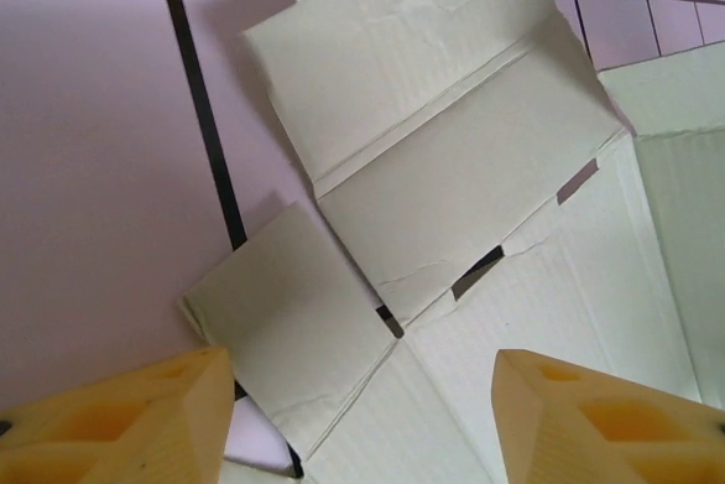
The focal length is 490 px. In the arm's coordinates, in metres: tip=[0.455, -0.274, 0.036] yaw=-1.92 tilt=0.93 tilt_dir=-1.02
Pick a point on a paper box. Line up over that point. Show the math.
Paper box: at (444, 107)
Where the gripper would land: (293, 360)
Error right in the image ≈ 0.042 m
Error up in the image ≈ 0.069 m
Image right, in the arm's axes = (cos(yaw), sin(yaw)) = (cos(-1.92), sin(-1.92)) = (-0.342, -0.940)
Image up, in the arm's axes = (-sin(yaw), cos(yaw)) = (0.940, -0.342)
Move = error right × image right + error up × image up = 0.042 × (-0.342, -0.940) + 0.069 × (0.940, -0.342) = (0.050, -0.063) m
New position = tip + move = (0.455, -0.274) + (0.050, -0.063) = (0.505, -0.337) m
Distance to move = √(0.050² + (-0.063)²) = 0.080 m
Already lined up (within 0.02 m)? 0.080 ≥ 0.02, so no
